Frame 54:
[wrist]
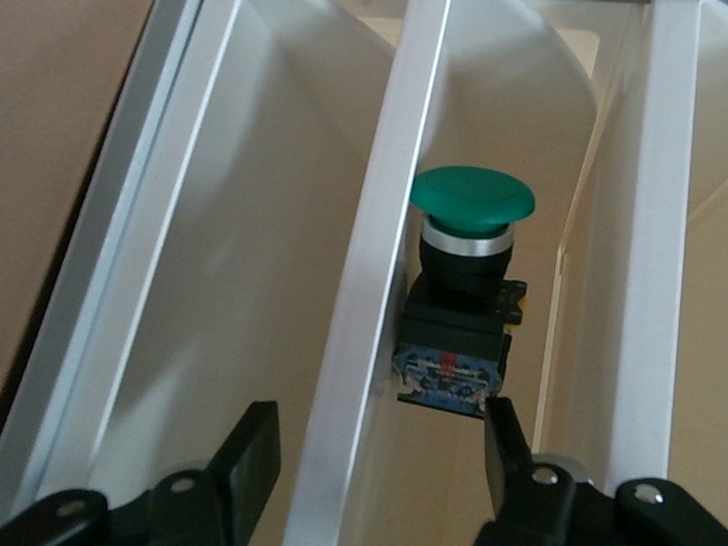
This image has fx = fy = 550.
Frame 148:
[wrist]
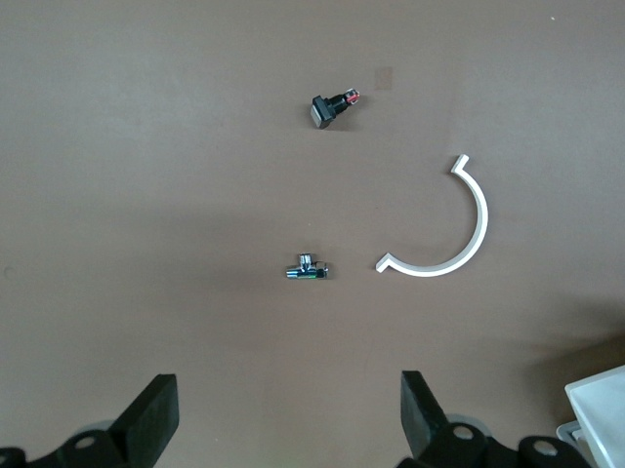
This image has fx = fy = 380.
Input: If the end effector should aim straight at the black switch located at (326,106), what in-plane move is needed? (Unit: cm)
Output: 2.4 cm right, 20.0 cm up
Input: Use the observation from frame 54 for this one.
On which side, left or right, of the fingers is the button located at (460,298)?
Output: Right
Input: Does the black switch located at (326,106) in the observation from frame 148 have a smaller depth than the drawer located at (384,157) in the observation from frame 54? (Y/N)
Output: N
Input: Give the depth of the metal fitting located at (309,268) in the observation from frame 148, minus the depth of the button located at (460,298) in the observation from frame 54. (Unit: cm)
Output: 38.5 cm
